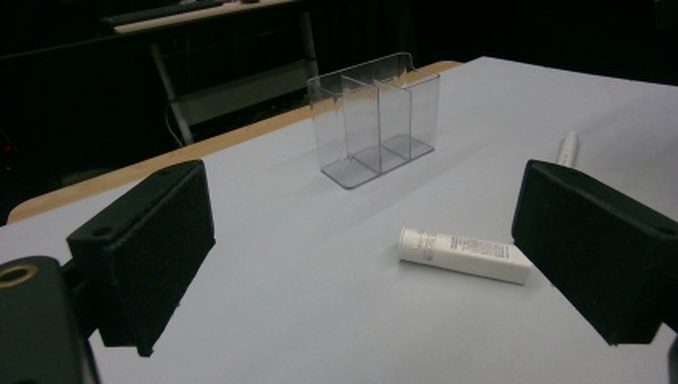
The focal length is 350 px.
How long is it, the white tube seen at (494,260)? I'd put the white tube seen at (494,260) at 0.087 m.
